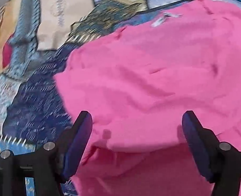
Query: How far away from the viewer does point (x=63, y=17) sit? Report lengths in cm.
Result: around 39.3 cm
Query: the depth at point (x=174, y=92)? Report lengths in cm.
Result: around 17.4 cm
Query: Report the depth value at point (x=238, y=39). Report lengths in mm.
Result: around 181 mm
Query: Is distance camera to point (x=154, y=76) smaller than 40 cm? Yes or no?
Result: yes
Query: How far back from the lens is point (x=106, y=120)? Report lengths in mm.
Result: around 180 mm
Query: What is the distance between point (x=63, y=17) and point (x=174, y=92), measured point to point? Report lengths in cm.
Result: around 37.6 cm
